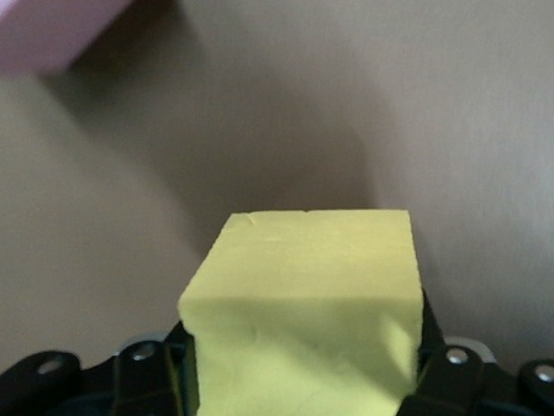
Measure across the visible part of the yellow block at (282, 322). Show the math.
True size ≈ 6.1 cm
Endpoints: (183, 322), (421, 322)
Apparent size = 421 - 183 = 238 px
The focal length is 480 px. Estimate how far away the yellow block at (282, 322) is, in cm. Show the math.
Distance = focal length * true size / apparent size = 480 * 6.1 / 238 = 12.3 cm
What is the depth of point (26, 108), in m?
0.203
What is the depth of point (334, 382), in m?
0.122
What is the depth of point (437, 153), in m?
0.195
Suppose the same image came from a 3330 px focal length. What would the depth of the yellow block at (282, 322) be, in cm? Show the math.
Distance = focal length * true size / apparent size = 3330 * 6.1 / 238 = 85.3 cm
